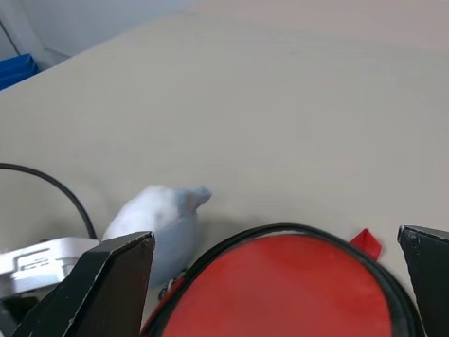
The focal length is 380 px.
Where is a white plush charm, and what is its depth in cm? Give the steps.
Location: (163, 209)
Opposite edges: (137, 196), (194, 253)
Apparent span = sqrt((194 - 137)^2 + (253 - 196)^2) = 81 px
Physical span ≈ 6.3 cm
Distance from the camera = focal length * physical span / apparent span = 380 * 6.3 / 81 = 29.6 cm
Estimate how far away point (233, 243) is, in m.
0.301
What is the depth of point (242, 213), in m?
0.336
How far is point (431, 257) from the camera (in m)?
0.086
